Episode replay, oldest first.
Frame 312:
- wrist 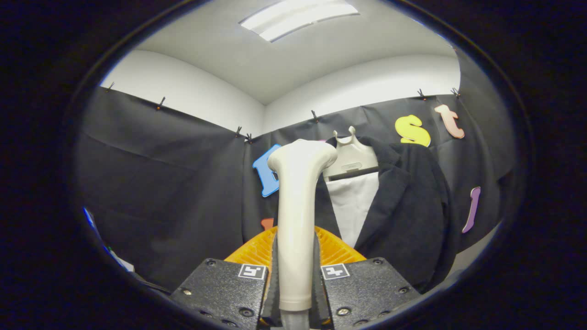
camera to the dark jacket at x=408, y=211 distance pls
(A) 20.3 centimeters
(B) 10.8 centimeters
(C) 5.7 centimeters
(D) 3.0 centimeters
A
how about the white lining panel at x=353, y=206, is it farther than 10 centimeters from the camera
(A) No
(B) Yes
B
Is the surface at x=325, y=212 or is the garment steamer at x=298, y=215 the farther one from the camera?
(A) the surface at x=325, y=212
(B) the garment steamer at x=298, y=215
A
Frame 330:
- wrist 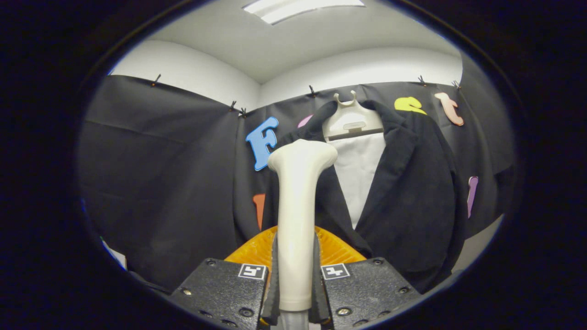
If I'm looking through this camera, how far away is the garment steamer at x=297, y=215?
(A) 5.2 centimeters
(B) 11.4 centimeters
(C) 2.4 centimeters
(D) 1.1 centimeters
B
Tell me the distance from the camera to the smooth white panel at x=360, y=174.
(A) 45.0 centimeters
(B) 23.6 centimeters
B
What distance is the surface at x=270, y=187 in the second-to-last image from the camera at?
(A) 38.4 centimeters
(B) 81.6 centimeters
B
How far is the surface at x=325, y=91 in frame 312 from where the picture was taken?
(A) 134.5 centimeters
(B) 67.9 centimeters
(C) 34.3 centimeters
A
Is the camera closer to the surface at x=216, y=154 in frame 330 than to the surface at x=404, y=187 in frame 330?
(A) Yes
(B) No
B
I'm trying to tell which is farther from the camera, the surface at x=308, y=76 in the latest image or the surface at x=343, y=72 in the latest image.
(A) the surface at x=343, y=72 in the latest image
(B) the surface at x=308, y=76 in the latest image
B
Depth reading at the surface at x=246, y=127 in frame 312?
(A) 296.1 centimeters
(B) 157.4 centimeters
B
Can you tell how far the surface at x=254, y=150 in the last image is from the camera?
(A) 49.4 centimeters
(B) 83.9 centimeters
B
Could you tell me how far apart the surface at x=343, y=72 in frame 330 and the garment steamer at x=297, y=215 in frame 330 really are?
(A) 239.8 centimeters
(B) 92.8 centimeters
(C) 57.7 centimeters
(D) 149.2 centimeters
D
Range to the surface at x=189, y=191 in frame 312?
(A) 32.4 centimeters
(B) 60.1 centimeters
B
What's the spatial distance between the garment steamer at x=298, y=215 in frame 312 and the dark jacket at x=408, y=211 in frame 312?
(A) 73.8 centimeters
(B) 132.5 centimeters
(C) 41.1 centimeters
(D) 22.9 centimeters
D
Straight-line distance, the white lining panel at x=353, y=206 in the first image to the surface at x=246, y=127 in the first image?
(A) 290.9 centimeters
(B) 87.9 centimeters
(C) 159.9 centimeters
C
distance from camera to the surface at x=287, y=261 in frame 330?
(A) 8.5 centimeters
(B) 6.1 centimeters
A
